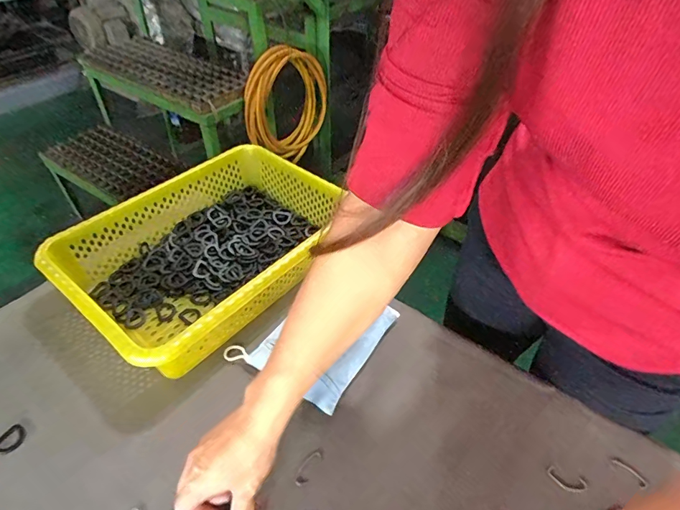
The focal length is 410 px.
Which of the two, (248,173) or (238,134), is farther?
(238,134)

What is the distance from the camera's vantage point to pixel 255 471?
0.352 m

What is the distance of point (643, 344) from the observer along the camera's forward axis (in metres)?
0.359

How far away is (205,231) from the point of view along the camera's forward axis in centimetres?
64.3

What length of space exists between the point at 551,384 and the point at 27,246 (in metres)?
1.917

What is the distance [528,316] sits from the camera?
51.1cm

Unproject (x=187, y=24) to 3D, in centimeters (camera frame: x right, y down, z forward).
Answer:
(-84.3, -127.0, 232.8)

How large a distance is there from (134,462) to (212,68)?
1351 millimetres

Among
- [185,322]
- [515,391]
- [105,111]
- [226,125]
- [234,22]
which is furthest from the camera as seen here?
[234,22]

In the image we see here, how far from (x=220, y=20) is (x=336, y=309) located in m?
2.003

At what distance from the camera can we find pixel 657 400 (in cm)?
42.5

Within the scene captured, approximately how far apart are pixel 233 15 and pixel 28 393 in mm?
1901

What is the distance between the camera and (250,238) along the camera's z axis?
2.086ft

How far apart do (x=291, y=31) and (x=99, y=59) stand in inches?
26.08

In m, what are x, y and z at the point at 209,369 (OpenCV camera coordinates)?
(-0.156, 0.137, 0.498)

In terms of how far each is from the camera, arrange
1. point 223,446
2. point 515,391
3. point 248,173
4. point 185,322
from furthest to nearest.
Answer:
1. point 248,173
2. point 185,322
3. point 515,391
4. point 223,446

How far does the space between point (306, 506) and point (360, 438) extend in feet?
0.267

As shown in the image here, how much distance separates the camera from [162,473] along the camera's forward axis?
41.5cm

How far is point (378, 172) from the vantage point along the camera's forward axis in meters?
0.302

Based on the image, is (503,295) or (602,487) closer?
(602,487)

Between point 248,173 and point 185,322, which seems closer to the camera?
point 185,322

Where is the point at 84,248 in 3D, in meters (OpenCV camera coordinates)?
(-0.336, -0.009, 0.554)

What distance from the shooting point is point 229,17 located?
189.2 centimetres
